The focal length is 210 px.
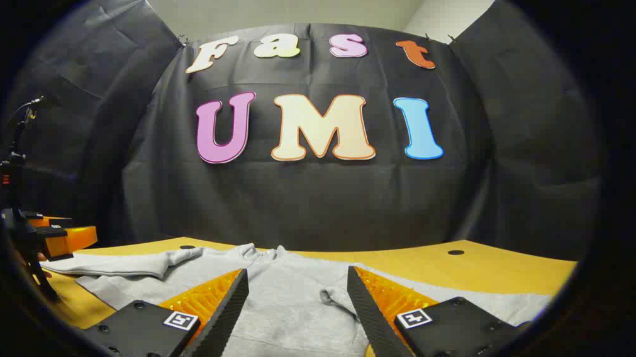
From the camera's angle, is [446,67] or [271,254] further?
[446,67]

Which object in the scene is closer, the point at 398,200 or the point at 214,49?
the point at 398,200

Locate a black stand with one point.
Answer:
(16, 168)

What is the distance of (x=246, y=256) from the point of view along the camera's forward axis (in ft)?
1.682

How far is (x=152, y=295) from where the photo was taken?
18.5cm

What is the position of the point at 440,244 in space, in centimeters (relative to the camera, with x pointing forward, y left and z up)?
(62.8, -47.1, -27.8)

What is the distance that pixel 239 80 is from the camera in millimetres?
749

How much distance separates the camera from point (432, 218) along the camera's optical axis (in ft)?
2.190

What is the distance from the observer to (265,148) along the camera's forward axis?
0.710 metres

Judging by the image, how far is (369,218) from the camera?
26.58 inches

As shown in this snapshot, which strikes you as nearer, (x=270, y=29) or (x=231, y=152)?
(x=231, y=152)

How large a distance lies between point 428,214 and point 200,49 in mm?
1485

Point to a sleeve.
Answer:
(110, 266)

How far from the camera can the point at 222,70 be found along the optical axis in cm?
76.3

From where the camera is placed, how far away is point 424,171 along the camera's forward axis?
2.268ft

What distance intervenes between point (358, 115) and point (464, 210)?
0.621 metres

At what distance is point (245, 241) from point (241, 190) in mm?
217

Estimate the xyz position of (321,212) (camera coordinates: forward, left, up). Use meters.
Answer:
(0.683, -0.014, -0.132)

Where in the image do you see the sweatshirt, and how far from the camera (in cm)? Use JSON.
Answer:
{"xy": [292, 312], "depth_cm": 23.3}

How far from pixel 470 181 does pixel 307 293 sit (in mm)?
795
